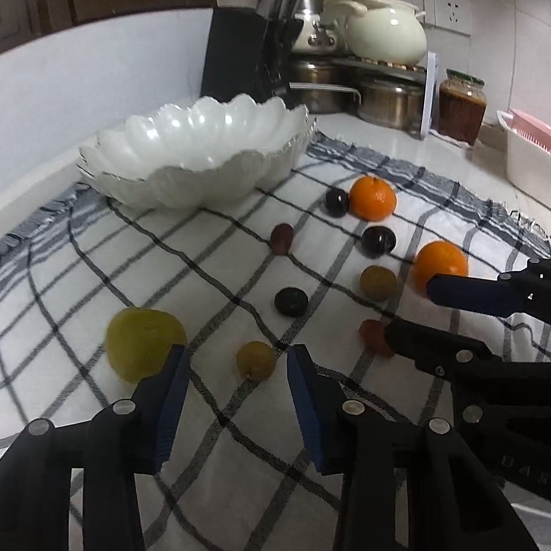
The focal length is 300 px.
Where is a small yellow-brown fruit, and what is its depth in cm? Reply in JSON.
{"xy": [255, 360], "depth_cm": 15.8}
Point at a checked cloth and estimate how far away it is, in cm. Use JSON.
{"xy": [48, 314], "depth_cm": 21.7}
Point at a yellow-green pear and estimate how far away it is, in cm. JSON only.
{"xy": [144, 343], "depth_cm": 14.4}
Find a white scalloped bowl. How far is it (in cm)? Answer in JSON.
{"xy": [192, 151], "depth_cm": 39.4}
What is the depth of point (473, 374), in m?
0.07
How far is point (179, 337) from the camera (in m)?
0.16
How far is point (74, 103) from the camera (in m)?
0.34
